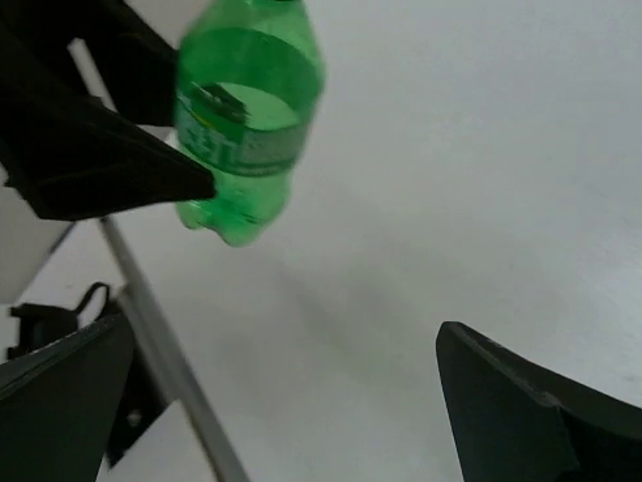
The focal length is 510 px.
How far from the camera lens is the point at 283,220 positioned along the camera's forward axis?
1.877 ft

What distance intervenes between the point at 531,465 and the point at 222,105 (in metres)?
0.18

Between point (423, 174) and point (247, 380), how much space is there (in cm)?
27.0

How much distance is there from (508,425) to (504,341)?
1.050ft

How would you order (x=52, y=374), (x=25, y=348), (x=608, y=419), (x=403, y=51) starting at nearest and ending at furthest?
1. (x=608, y=419)
2. (x=52, y=374)
3. (x=25, y=348)
4. (x=403, y=51)

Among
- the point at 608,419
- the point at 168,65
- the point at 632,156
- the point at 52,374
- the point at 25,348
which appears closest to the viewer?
the point at 608,419

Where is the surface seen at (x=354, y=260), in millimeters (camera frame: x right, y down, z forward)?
(32, 20, 501)

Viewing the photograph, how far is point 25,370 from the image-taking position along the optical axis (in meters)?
0.10

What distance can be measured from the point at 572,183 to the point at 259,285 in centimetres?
31.6

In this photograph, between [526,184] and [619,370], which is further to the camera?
[526,184]

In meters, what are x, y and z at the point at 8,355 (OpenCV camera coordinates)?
(-0.307, 0.112, 0.482)

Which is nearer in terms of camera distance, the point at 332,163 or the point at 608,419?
the point at 608,419

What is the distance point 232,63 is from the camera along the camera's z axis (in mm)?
215

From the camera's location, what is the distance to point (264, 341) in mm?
521

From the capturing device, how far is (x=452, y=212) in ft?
1.53

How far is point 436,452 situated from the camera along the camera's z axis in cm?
38.9

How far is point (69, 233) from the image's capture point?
2.661 feet

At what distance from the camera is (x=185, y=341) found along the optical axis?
1.911 feet

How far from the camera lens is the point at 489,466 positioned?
106 millimetres

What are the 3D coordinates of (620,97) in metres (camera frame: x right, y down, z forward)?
(0.242, -0.116, 0.426)

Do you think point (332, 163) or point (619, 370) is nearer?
point (619, 370)

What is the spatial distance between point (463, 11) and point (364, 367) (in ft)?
1.25

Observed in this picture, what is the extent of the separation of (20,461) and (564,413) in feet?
0.31
